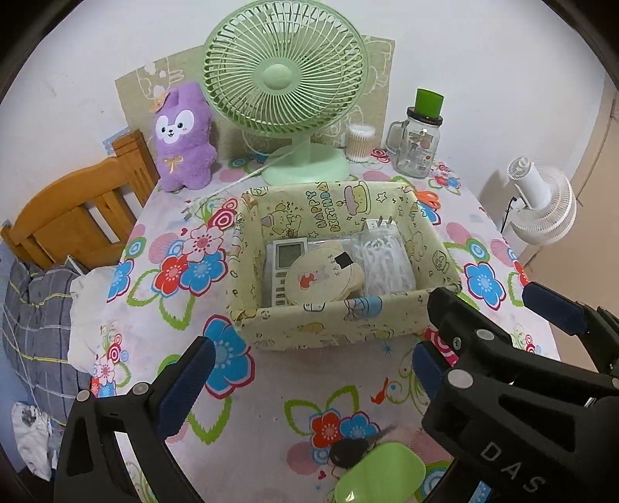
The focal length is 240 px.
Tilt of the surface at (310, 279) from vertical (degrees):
67
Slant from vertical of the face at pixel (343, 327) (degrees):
3
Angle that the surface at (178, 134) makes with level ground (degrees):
61
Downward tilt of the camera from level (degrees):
51
